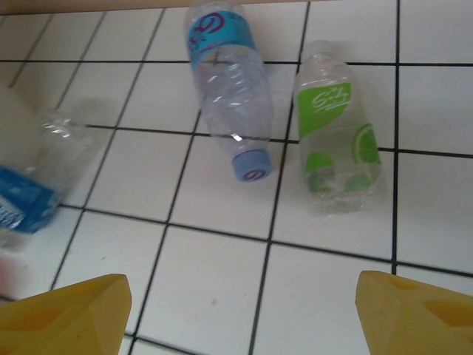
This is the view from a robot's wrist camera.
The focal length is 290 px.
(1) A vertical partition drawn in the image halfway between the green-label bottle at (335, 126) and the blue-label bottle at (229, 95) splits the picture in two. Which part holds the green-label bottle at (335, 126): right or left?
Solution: right
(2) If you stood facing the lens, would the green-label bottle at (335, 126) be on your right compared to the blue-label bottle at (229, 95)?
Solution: no
